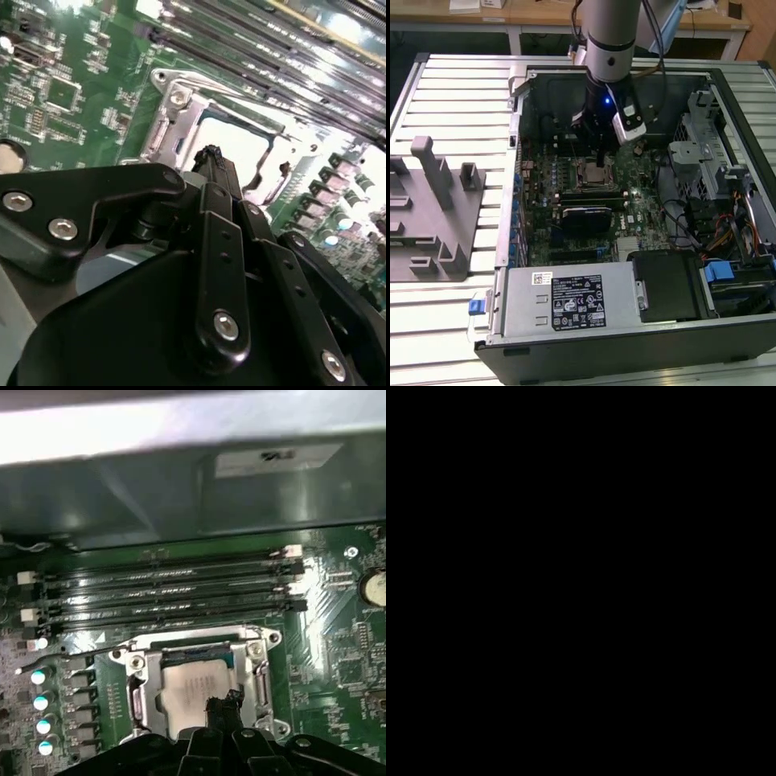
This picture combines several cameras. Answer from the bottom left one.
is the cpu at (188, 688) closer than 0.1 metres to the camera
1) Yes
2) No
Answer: 2
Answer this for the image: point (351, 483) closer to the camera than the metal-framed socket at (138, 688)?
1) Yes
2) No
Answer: 1
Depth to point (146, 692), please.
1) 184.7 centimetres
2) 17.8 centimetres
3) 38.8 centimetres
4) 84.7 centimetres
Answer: 2
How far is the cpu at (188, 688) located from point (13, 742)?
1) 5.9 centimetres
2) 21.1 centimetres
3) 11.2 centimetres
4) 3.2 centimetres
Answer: 3
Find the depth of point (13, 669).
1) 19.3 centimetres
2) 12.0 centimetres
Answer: 1
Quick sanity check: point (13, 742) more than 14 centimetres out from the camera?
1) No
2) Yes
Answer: 2
